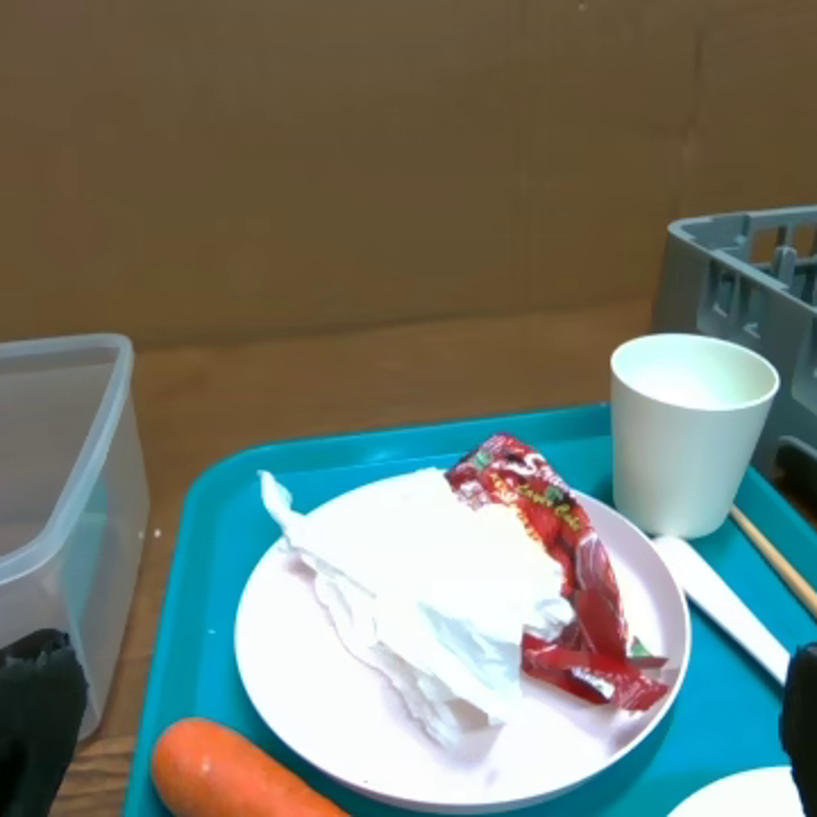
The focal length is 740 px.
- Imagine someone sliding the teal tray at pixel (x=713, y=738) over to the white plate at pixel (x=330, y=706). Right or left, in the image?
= left
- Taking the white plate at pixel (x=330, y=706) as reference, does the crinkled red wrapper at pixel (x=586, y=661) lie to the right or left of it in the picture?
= right
